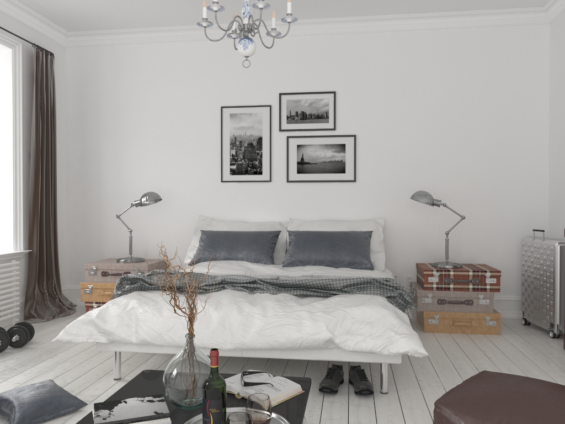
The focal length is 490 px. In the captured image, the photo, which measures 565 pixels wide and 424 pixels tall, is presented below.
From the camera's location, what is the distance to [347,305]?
2.92 m

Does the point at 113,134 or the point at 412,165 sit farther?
the point at 113,134

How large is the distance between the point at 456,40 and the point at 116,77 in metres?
3.62

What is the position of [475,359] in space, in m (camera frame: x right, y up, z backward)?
(1.39, -1.07, -3.53)

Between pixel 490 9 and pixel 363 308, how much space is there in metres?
3.54

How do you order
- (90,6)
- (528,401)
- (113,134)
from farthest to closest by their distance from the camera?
(113,134) → (90,6) → (528,401)

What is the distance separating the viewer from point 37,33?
5.01 meters

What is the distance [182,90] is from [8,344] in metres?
2.99

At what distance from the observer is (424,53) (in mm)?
4957

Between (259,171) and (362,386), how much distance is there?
2875 millimetres

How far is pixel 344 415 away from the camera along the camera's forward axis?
8.49 ft

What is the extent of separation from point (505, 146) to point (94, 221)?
443cm

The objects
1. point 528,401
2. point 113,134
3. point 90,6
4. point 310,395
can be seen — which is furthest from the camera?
point 113,134

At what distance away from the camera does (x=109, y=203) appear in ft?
17.9

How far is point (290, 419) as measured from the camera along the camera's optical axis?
1.81 m

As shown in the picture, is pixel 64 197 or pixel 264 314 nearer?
pixel 264 314

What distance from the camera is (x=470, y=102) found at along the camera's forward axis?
193 inches

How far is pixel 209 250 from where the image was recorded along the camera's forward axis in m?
4.60

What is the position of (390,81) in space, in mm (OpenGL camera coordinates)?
(1104, 1335, -5006)

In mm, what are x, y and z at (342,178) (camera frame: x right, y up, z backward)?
(627, 352, -5074)

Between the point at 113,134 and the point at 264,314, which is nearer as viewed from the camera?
the point at 264,314

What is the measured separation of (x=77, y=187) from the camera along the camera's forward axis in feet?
18.0

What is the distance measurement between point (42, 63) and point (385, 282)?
404 cm
